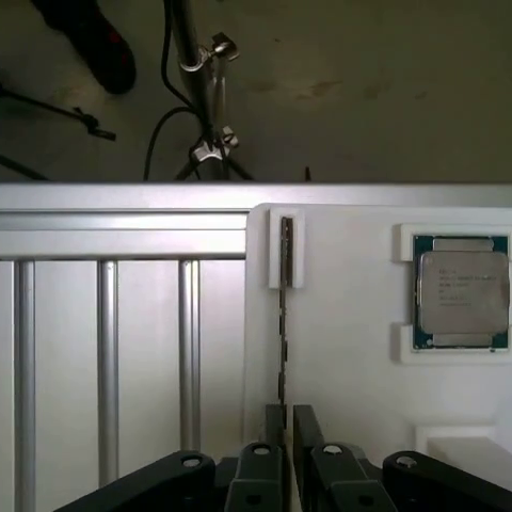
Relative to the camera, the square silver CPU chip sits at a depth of 19.0 centimetres.
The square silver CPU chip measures 4.3 centimetres across.
